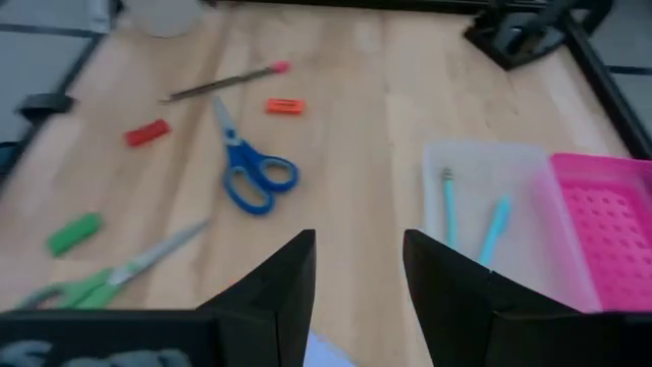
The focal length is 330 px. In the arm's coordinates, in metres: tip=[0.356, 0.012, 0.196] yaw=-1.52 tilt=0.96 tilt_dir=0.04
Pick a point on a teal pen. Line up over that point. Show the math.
Teal pen: pixel (503, 207)
Spot straight below the gripper: (336, 344)
Gap right in the picture ~ 0.177 m
Gap up in the picture ~ 0.130 m
Picture right, in the arm's axes = (cos(yaw), sin(yaw)) = (cos(-1.52), sin(-1.52)) = (0.051, -0.999)
Picture up, in the arm's axes = (-sin(yaw), cos(yaw)) = (0.999, 0.051)
Move = gap right * picture right + gap up * picture up = 0.177 * (0.051, -0.999) + 0.130 * (0.999, 0.051) = (0.139, -0.170) m
Goal = tip + move = (0.356, 0.012) + (0.139, -0.170) = (0.495, -0.158) m
Length of the move = sqrt(0.139**2 + (-0.170)**2) = 0.220 m
Lined up before moving (within 0.02 m)? 0.220 >= 0.02, so no
